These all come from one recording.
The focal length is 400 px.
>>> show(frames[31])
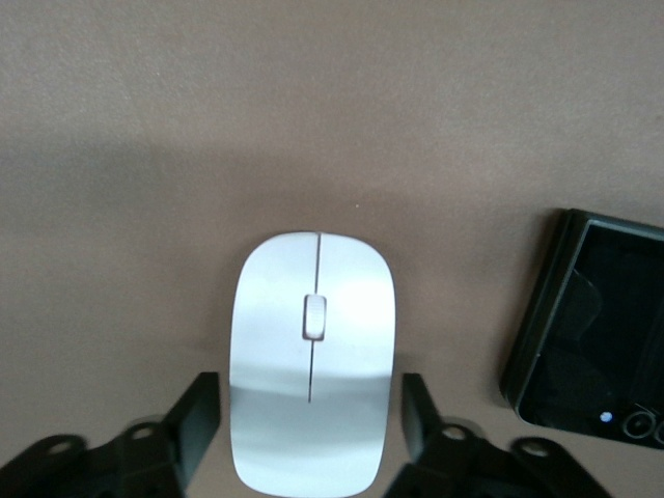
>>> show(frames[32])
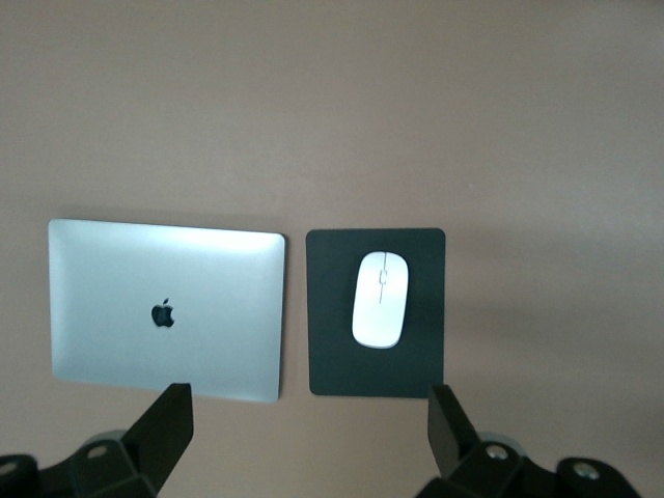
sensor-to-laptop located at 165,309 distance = 50.2cm.
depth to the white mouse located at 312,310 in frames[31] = 13.3cm.
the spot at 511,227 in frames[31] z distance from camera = 14.8cm.
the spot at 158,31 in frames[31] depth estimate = 13.3cm.
